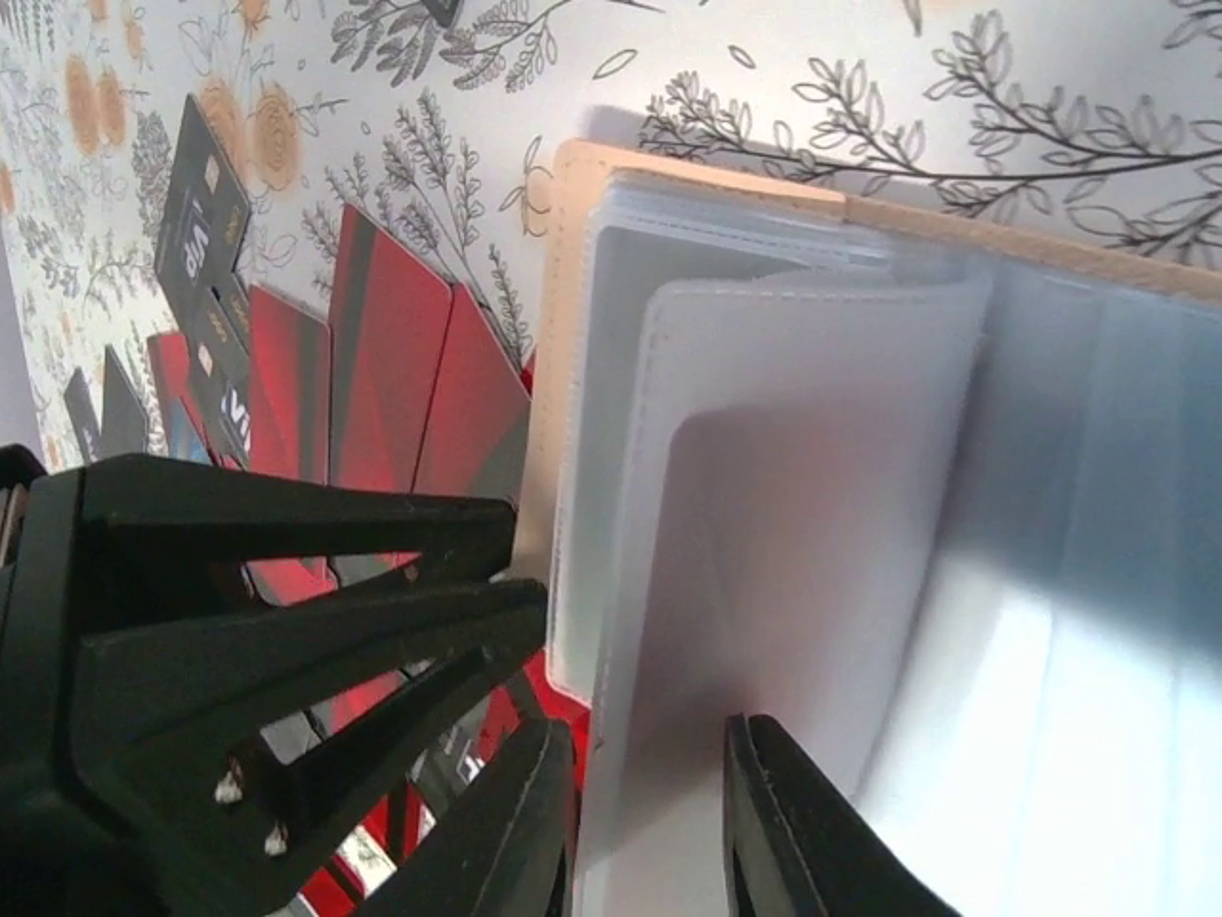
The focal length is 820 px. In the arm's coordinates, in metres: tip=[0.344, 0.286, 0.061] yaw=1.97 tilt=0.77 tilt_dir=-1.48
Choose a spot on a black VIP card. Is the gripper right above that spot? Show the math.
Black VIP card: pixel (209, 209)
Going straight down, the gripper lands at: (659, 757)
Offset right in the picture ≈ -0.250 m
Offset up in the picture ≈ 0.079 m
Picture right, in the arm's axes = (cos(yaw), sin(yaw)) = (cos(1.97), sin(1.97)) = (-0.389, 0.921)
Picture up, in the arm's axes = (-sin(yaw), cos(yaw)) = (-0.921, -0.389)
Move = offset right * picture right + offset up * picture up = -0.250 * (-0.389, 0.921) + 0.079 * (-0.921, -0.389) = (0.024, -0.261) m
New position = tip + move = (0.344, 0.286) + (0.024, -0.261) = (0.368, 0.025) m
Distance to move = sqrt(0.024^2 + (-0.261)^2) = 0.262 m
Lined up (within 0.02 m)? 0.262 >= 0.02, so no
